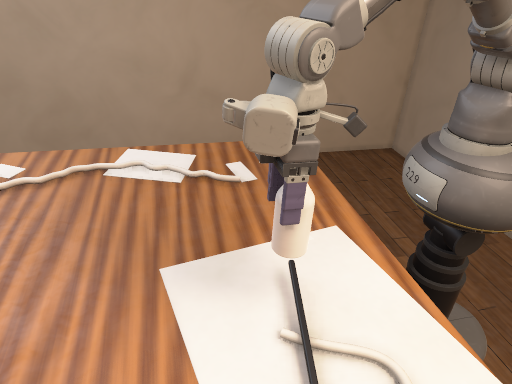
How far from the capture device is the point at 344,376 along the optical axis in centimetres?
56.9

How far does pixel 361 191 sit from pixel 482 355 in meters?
1.470

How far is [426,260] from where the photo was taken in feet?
3.551

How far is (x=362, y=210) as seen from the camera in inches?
93.45

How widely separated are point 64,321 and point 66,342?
45 millimetres

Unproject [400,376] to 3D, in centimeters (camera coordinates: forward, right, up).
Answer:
(56.0, 21.2, -27.1)

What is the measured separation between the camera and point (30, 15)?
2.151 metres

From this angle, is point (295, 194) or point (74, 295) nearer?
point (295, 194)

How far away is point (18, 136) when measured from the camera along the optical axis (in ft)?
8.081

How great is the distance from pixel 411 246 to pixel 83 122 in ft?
7.137

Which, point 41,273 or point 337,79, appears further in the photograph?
point 337,79

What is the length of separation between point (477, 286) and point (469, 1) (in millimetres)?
1603

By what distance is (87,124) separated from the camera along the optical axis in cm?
253.2

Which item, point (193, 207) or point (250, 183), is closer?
point (193, 207)

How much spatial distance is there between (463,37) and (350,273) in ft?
7.556

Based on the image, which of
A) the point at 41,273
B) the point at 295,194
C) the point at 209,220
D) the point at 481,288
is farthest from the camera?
the point at 481,288

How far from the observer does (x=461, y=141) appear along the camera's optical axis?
0.872m

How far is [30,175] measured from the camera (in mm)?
1036

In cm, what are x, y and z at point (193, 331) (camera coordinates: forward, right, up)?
(62.4, -10.2, -22.9)

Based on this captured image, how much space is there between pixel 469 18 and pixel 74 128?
8.576 ft

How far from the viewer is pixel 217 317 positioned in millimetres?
651

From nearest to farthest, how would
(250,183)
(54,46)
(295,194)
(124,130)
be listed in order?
(295,194)
(250,183)
(54,46)
(124,130)

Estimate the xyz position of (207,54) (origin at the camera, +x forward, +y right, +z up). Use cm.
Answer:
(249.4, -31.8, 90.0)
